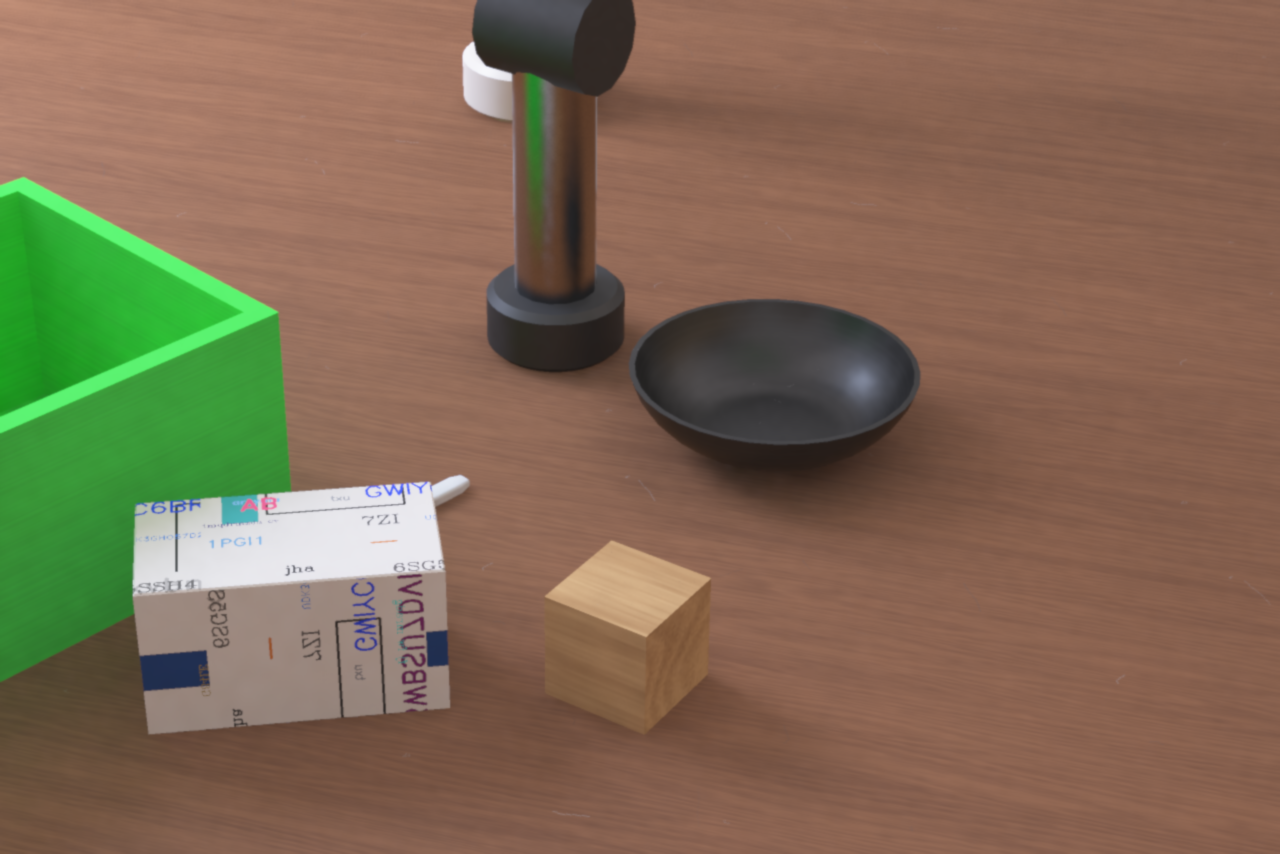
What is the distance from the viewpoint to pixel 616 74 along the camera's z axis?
4.073 ft

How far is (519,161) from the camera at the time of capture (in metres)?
1.262

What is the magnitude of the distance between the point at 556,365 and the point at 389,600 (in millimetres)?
303

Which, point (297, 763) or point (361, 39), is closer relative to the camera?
point (297, 763)

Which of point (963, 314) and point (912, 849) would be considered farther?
point (963, 314)

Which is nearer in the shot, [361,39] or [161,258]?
[161,258]

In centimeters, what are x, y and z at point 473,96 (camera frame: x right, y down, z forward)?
(-10.8, -21.4, 158.2)

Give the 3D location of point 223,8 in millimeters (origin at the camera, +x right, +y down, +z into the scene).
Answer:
(-297, -299, 1740)

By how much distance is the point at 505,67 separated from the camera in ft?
4.061

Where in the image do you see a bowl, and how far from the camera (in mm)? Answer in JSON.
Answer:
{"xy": [774, 382], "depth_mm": 1285}

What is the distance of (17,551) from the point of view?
104.5cm

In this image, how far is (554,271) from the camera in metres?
1.285

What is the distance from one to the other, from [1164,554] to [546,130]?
1.228 ft

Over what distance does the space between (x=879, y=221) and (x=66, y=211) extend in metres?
0.504

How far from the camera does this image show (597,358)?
1.303m

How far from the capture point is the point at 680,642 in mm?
1043

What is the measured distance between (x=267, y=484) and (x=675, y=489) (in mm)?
202

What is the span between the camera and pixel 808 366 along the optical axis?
128.7cm
